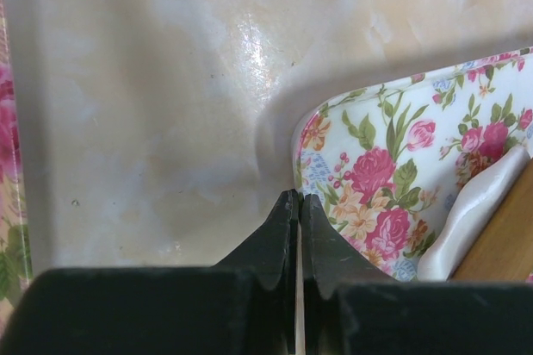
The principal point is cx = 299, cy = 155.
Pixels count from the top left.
Suppose the fingertips of the gripper sit at the origin. Along the camera axes, x right, y down, z forward, where is the wooden roller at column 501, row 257, in cm?

(10.8, 3.5, 4.8)

